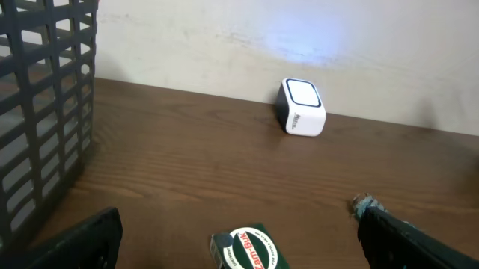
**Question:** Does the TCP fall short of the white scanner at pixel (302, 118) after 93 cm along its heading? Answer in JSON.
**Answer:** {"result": false}

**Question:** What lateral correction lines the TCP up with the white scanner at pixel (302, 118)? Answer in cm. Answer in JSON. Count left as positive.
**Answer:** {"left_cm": -12.5}

